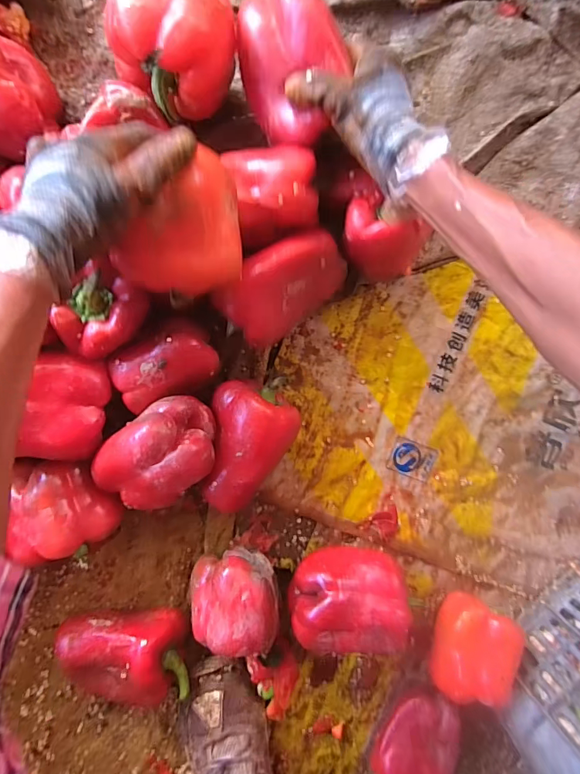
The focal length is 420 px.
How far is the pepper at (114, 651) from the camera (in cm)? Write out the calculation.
Opposite edges: (55, 657), (182, 658)
Physical size ~ 13.1 cm
Apparent size = sqrt((182 - 55)**2 + (658 - 657)**2) = 127 px
Distance from the camera = focal length * physical size / apparent size = 420 * 13.1 / 127 = 43.3 cm
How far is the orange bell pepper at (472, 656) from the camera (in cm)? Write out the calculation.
Opposite edges: (465, 592), (465, 704)
Physical size ~ 12.5 cm
Apparent size = 704 - 592 = 112 px
Distance from the camera = focal length * physical size / apparent size = 420 * 12.5 / 112 = 46.9 cm
